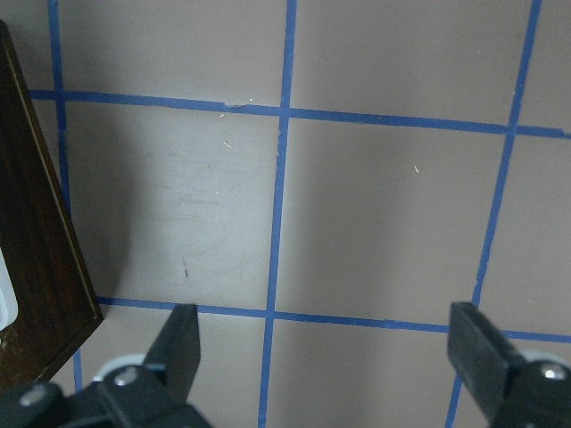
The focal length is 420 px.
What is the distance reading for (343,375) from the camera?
0.517 metres

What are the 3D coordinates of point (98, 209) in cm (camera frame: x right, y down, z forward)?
(-21.7, -0.4, 46.7)

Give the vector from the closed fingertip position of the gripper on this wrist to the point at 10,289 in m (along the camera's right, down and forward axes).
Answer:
(-0.227, 0.020, 0.158)

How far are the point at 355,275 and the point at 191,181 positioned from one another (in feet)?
0.697

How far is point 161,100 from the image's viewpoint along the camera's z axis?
43.3 centimetres

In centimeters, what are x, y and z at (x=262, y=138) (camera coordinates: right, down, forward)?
(-3.2, -7.8, 44.1)

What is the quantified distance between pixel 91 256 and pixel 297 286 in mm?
241

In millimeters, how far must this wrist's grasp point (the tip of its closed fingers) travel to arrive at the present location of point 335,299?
338

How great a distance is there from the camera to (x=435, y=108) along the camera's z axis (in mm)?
428

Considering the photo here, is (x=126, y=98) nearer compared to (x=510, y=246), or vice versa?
(x=126, y=98)

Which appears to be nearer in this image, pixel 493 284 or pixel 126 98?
pixel 126 98

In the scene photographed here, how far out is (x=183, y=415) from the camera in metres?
0.081

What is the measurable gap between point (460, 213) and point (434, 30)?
0.628 ft

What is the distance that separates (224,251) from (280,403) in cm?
21.4

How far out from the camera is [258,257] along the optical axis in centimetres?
47.7

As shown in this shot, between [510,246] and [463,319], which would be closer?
[463,319]

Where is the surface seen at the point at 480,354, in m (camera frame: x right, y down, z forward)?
(0.054, 0.041, 0.120)

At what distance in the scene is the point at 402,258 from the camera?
473 mm

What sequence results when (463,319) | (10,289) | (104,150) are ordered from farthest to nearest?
(104,150) > (10,289) > (463,319)

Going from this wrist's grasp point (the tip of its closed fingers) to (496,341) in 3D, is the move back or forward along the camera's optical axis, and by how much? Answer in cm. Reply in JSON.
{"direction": "back", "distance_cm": 4.2}

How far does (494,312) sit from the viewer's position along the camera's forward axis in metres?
0.487

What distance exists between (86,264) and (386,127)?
1.223 feet

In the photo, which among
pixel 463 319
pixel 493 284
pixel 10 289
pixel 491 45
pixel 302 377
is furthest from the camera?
pixel 302 377

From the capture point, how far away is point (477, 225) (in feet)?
1.509

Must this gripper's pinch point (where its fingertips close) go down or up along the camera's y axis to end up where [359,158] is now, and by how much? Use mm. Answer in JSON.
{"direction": "up", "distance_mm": 96}

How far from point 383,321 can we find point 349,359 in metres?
0.065

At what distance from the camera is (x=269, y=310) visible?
495 mm
